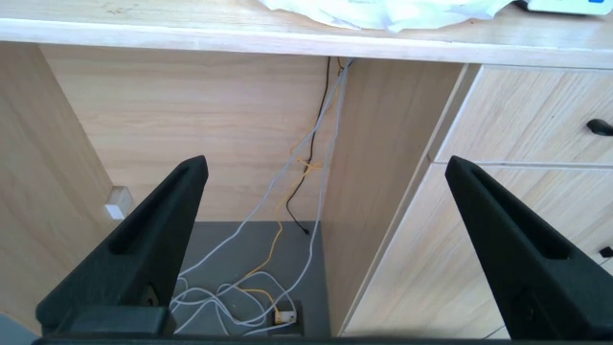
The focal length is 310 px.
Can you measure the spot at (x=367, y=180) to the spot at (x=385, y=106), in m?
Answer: 0.161 m
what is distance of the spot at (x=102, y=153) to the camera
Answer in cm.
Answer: 99.3 cm
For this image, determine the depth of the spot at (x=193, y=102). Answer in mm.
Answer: 878 mm
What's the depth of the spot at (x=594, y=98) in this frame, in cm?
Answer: 32.7 cm
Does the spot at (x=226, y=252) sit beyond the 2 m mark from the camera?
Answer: no
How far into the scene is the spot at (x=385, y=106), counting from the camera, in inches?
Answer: 21.8 in
